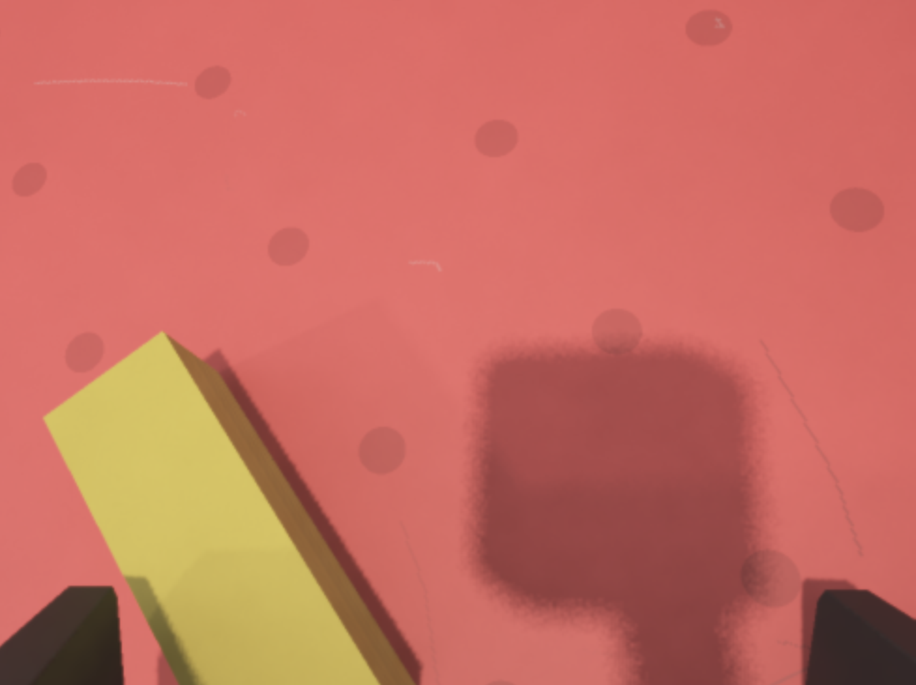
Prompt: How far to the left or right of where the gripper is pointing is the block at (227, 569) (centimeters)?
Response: Estimate: 3 centimeters left.

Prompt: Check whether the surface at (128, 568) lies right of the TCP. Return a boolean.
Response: False

